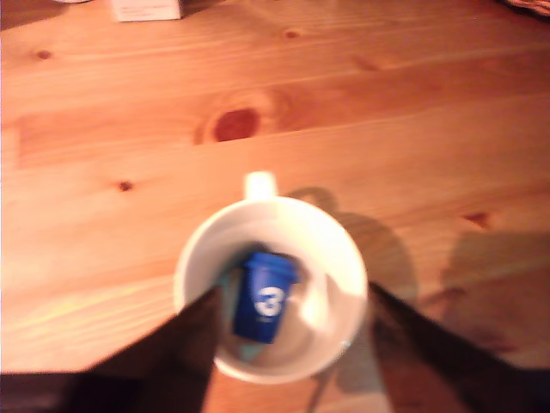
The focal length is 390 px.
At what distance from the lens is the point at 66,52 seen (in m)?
0.314

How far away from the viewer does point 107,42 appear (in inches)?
12.63

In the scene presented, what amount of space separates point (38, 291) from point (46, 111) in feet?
0.443

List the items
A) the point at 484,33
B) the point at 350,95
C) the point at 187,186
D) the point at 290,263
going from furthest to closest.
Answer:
the point at 484,33 → the point at 350,95 → the point at 187,186 → the point at 290,263

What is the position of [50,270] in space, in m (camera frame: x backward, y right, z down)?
(-0.244, -0.139, 0.040)

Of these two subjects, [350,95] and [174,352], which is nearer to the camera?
[174,352]

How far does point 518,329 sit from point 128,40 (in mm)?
357

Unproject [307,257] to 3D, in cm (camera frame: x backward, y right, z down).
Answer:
(-22.2, 1.9, 2.9)

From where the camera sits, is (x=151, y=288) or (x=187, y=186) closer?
(x=151, y=288)

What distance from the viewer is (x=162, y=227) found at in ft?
0.853

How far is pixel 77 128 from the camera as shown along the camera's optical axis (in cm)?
28.6

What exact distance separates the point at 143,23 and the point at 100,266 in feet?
0.689

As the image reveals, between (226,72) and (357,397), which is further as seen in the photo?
(226,72)

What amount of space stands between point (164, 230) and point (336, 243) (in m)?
0.126

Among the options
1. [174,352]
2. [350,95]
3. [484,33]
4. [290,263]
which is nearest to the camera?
[174,352]

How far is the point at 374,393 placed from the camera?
0.228 m

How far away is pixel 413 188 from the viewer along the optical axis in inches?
11.24

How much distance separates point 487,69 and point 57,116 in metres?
0.349

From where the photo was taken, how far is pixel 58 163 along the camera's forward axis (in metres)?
0.274

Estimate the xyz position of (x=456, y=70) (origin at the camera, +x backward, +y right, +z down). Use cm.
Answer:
(-33.3, 15.5, -11.6)

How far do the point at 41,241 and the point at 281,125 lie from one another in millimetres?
182

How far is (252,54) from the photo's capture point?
0.326m

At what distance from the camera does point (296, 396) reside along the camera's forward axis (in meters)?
0.225
